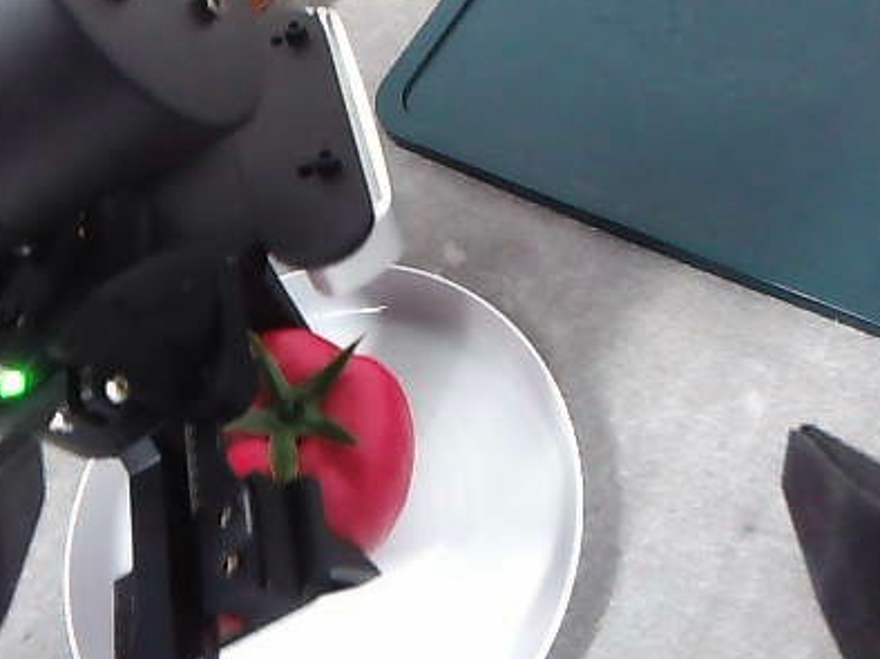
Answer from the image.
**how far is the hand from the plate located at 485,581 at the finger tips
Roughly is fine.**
9 inches away.

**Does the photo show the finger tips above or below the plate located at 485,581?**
In the photo, the finger tips are above the plate located at 485,581.

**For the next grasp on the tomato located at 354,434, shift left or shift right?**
Left, judging by the image.

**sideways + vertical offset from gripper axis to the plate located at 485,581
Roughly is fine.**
To line the gripper up with the plate located at 485,581 in its own frame, it should move 1 inch right and 6 inches down.

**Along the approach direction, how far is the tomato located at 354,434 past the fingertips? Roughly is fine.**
Close to 5 inches.

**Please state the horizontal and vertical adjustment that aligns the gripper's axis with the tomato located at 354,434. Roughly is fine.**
Move the gripper 1 inch left and 3 inches down.

